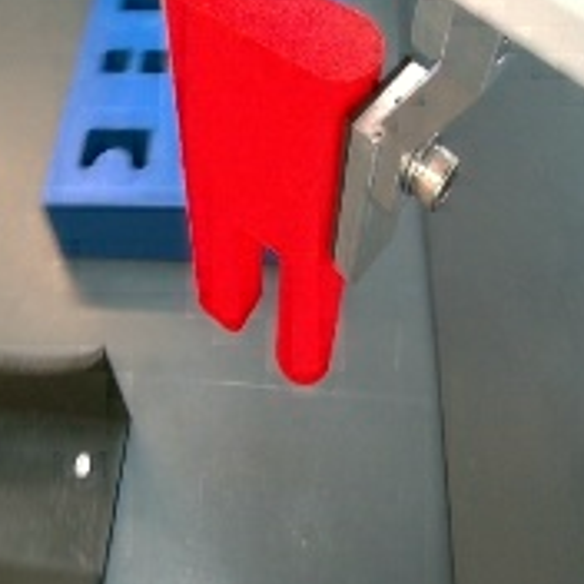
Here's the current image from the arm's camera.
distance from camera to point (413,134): 10.9 centimeters.
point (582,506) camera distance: 27.4 centimeters.
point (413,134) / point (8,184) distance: 41.4 centimeters.
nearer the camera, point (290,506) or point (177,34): Point (177,34).
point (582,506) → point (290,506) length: 15.9 centimeters.
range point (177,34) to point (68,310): 29.8 centimeters.
